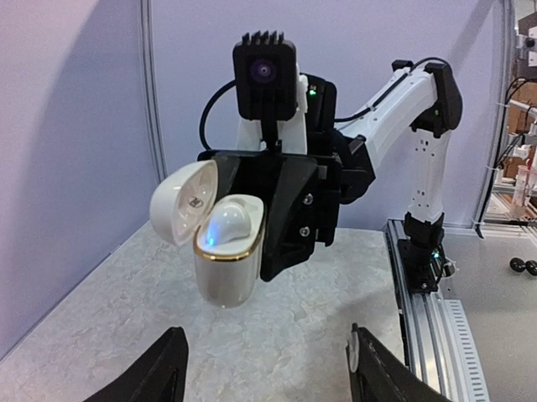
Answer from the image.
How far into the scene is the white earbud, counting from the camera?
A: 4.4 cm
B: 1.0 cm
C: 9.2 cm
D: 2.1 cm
C: 9.2 cm
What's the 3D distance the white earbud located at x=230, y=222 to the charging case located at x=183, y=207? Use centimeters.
1.7 cm.
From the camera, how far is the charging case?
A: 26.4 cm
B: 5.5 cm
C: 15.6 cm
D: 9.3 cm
D: 9.3 cm
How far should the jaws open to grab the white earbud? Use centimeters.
1.4 cm.
